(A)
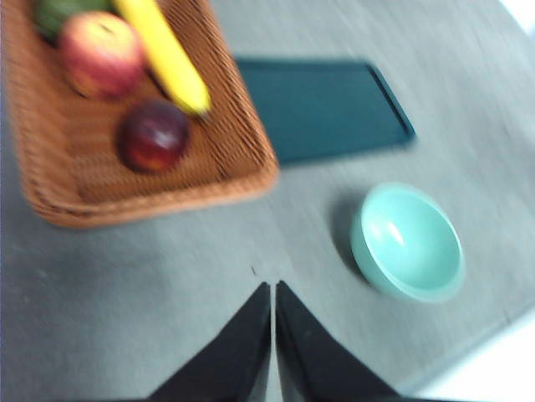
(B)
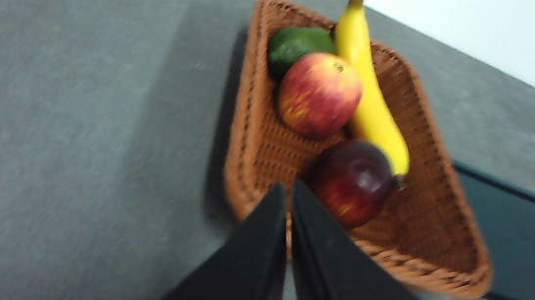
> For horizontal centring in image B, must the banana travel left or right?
left
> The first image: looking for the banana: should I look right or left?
left
